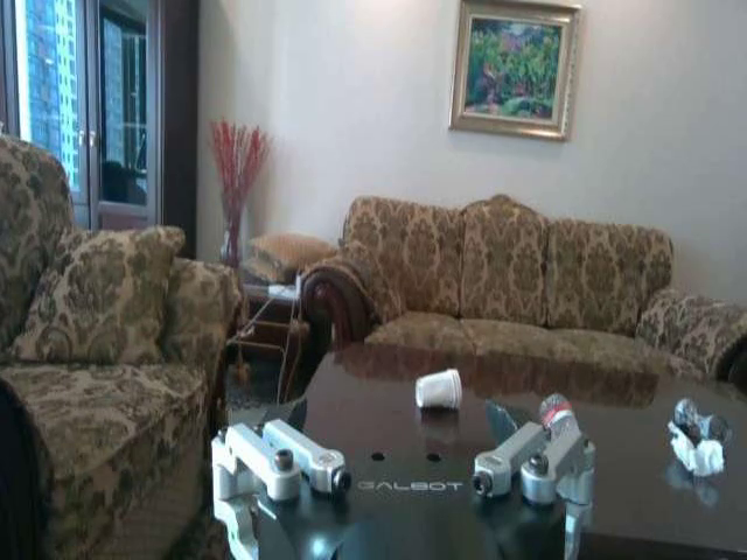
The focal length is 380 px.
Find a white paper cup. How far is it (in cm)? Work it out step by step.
Position in the image: (440, 389)
Edge pixels: (414, 390), (461, 390)
Apparent size = 461 - 414 = 47 px
True size ≈ 11.8 cm
Depth = focal length · true size / apparent size = 380 · 11.8 / 47 = 95.4 cm
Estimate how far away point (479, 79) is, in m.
2.645
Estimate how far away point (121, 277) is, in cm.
124.4
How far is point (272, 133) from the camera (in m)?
2.752
